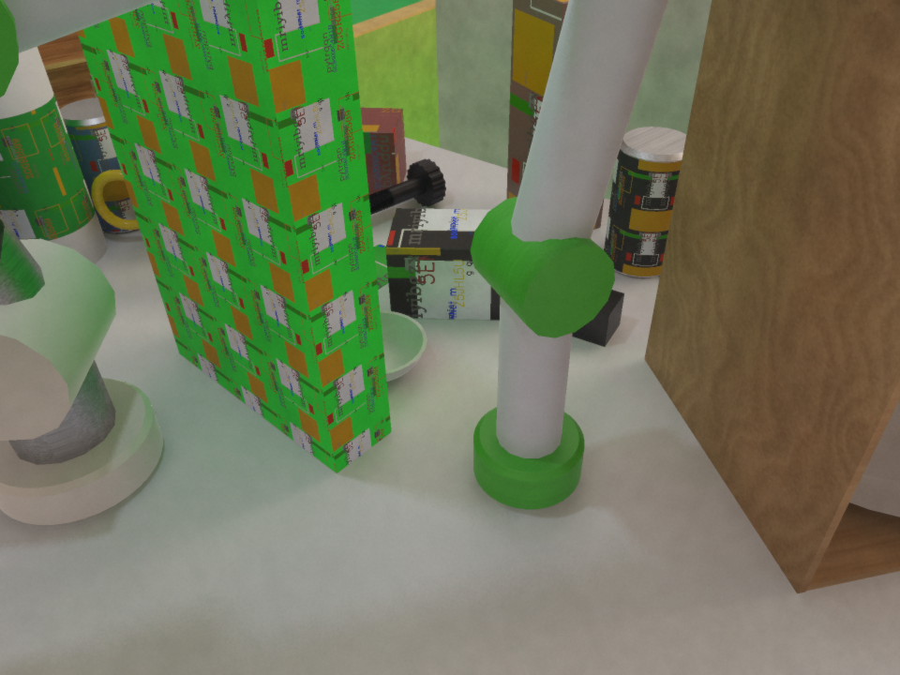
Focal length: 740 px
Along the viewing direction, how far away is the bolt at pixel [416, 187]? Answer in a sentence.
Its depth is about 30.4in.
Need depth of point [67, 427] from the camera. Tell me briefly.
18.1in.
how far away is point [236, 329] from the camera in this shot
Tell me briefly.
Maybe 19.8in.
Estimate depth: point [713, 110]. Tell me briefly.
Close to 17.3in.
How far is the can at pixel [643, 200] from me, looking through this camera? Answer in a sentence.
It's 24.9in away.
Is point [542, 332] nearer than 6in to the camera or not?
No.
